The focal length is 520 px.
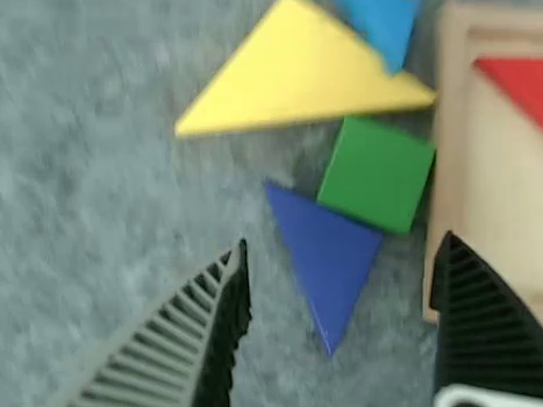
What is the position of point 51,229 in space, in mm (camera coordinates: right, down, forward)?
(-75, 9, 187)

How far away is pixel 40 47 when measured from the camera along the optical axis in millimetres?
192

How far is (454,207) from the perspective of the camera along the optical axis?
0.18 m

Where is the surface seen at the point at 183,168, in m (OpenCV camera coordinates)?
(-0.031, -0.013, 0.188)

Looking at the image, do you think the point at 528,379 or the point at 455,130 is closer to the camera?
the point at 528,379

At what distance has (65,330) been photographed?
0.19 metres

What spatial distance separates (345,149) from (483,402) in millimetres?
119

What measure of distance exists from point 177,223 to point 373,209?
69mm

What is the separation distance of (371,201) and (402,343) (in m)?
0.05

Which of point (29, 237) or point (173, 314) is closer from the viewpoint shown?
point (173, 314)

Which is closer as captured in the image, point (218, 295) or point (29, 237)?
point (218, 295)

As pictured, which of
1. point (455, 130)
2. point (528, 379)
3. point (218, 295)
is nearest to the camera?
point (528, 379)

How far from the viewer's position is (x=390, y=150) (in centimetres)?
18.2

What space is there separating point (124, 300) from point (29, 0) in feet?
0.37

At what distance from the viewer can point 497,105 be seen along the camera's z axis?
0.617 feet

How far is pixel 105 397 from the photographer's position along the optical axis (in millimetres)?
84

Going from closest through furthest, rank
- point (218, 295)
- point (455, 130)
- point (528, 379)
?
point (528, 379) → point (218, 295) → point (455, 130)

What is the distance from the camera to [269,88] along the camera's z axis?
0.19 meters

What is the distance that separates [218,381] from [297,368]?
95mm

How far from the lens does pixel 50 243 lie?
0.19m

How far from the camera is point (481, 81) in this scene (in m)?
0.19

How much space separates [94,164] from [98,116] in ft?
0.06

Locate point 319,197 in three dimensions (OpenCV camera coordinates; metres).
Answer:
(0.017, -0.002, 0.183)
